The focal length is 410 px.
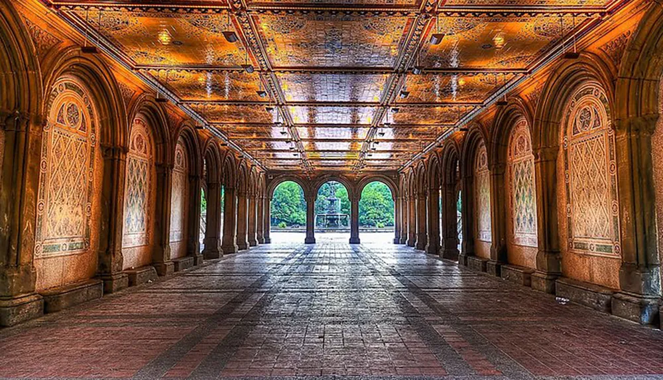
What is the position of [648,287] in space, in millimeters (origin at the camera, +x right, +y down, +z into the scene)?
(4626, 1421, 6000)

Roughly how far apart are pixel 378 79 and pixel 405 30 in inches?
95.4

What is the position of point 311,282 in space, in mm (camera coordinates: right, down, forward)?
(-462, 2179, 9727)

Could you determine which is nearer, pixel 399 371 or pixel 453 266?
pixel 399 371

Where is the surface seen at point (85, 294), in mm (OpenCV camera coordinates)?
(-4375, 1866, 7328)

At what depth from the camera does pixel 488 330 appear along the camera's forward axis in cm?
552

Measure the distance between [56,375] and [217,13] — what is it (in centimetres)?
500

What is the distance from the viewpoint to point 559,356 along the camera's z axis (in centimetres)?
445

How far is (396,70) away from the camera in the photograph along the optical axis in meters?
8.32

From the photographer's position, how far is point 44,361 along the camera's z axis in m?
4.25

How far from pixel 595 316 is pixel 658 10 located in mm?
4465

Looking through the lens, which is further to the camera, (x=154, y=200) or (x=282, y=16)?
(x=154, y=200)

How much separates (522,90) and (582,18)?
10.5 feet

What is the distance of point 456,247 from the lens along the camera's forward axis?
639 inches

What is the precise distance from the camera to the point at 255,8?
19.6 feet

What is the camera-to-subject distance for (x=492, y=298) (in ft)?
25.4

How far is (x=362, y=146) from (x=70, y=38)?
11.8 m

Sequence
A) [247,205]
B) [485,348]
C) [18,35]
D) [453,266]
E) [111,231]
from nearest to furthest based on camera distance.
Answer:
[485,348] < [18,35] < [111,231] < [453,266] < [247,205]

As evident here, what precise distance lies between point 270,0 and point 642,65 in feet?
18.1

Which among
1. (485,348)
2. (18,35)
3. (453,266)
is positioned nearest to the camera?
(485,348)

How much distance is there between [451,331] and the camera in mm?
5457

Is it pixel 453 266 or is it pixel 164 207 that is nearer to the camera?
pixel 164 207

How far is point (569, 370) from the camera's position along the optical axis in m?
4.05
